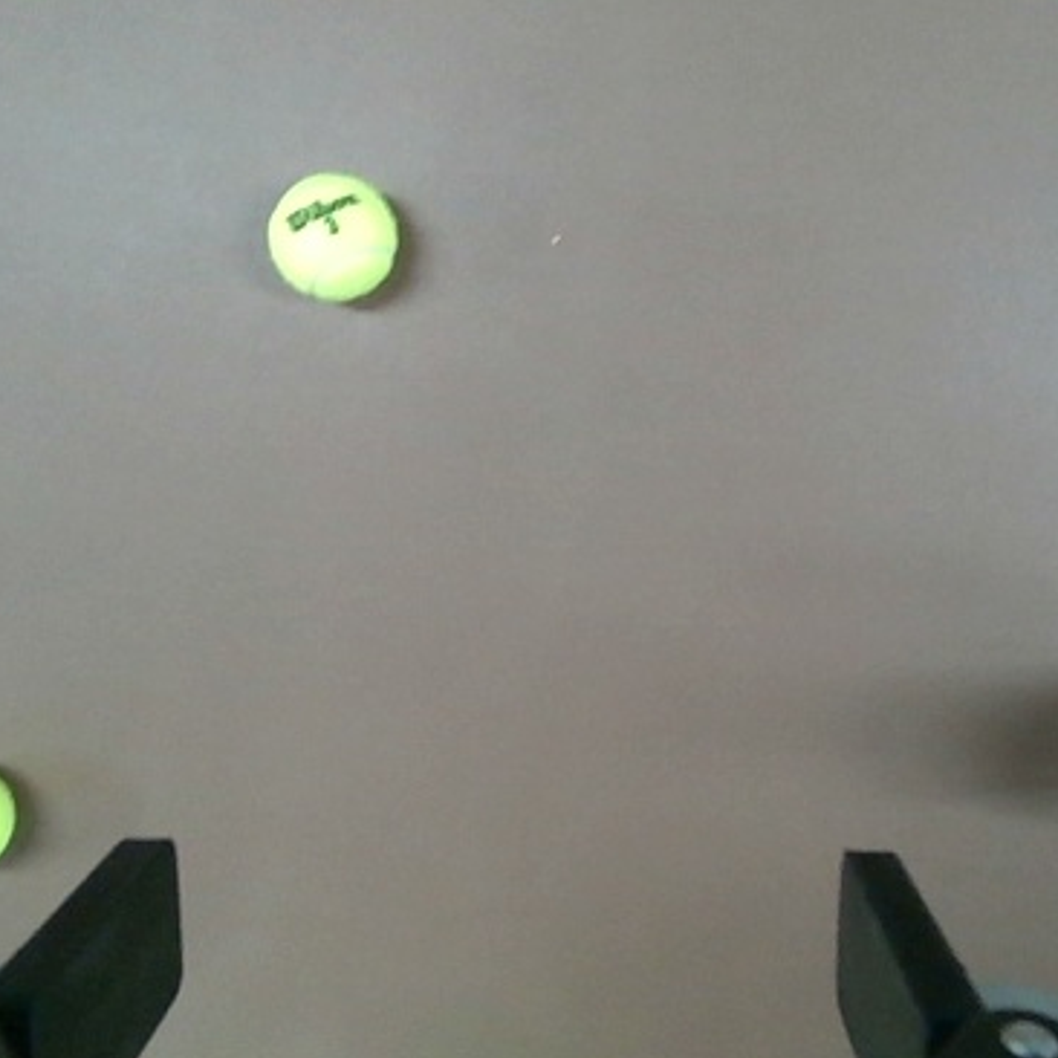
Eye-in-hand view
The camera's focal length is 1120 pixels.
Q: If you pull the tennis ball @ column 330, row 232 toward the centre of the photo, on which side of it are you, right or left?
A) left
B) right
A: B
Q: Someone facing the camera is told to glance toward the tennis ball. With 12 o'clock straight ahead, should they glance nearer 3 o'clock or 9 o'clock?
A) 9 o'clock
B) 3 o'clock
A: B
